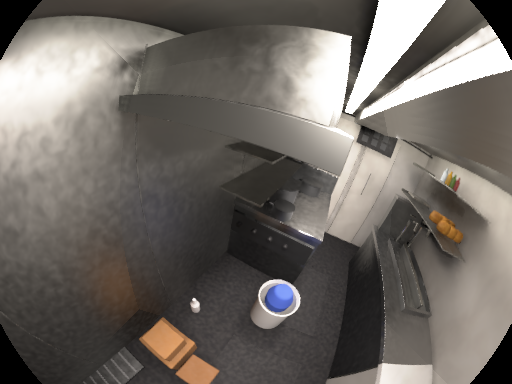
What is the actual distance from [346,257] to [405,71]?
324.4 cm

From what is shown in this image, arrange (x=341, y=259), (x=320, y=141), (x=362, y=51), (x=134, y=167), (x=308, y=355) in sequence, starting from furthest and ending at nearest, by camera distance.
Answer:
(x=341, y=259)
(x=308, y=355)
(x=134, y=167)
(x=362, y=51)
(x=320, y=141)

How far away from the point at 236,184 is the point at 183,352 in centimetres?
169.2

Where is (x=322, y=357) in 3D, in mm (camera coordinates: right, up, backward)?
(768, -1911, -1239)

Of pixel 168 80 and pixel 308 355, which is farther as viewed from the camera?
pixel 308 355

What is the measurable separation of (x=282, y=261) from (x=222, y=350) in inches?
51.34

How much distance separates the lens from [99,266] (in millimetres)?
645

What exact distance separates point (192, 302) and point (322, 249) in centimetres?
242.5

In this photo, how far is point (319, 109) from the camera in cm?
32.6

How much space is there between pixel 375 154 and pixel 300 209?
1783 mm

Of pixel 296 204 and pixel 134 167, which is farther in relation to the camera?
pixel 296 204

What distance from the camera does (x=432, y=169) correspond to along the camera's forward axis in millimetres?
1813

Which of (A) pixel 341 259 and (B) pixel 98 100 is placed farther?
(A) pixel 341 259

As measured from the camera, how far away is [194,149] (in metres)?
1.111

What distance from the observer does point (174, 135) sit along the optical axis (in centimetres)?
90.1

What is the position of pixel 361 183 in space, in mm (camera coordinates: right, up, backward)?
(1931, 156, -2768)

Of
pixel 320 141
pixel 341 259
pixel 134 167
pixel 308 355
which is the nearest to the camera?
pixel 320 141

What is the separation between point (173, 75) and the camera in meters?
0.459

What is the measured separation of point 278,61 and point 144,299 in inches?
70.38

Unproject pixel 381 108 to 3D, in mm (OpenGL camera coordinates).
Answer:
(767, 511, -778)

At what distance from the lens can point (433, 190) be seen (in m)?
1.685

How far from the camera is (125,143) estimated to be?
2.081ft

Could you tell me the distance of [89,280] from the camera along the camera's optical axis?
0.575 metres
